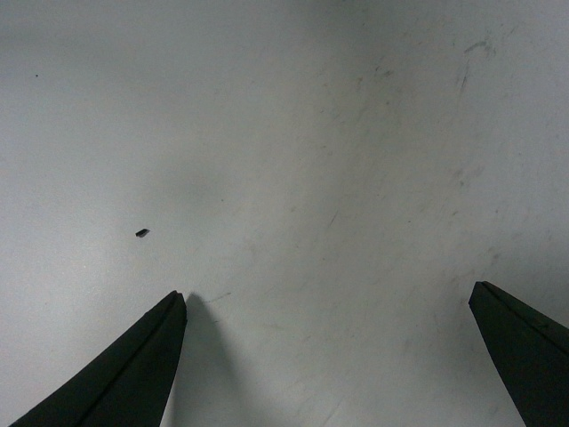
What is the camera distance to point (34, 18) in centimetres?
12.6

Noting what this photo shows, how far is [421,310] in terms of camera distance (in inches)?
4.09

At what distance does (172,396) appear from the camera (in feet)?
0.32

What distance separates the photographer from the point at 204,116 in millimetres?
115

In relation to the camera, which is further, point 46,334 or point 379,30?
point 379,30

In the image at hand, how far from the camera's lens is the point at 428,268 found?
10.7cm

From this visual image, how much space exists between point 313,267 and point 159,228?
0.05 meters

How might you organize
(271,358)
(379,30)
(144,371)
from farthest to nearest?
(379,30), (271,358), (144,371)

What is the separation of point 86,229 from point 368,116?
97 millimetres

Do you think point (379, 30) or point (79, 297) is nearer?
point (79, 297)

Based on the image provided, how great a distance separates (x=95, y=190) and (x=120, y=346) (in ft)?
0.18

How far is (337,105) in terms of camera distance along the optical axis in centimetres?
11.9

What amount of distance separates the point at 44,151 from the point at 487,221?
0.14 m

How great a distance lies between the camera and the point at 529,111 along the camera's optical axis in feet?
0.39

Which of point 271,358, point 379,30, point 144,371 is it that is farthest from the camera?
point 379,30

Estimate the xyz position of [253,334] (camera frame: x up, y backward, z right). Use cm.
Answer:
(-3.3, -10.1, -0.9)

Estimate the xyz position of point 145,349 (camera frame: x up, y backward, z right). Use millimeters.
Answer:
(-29, -77, -30)

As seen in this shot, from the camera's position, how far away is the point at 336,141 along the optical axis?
0.12 meters

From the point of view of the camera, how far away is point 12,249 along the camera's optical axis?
0.347ft

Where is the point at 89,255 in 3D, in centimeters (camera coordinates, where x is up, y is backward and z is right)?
(-1.1, -10.5, -5.9)

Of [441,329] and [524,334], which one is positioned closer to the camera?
[524,334]

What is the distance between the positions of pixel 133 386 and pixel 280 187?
0.07 m
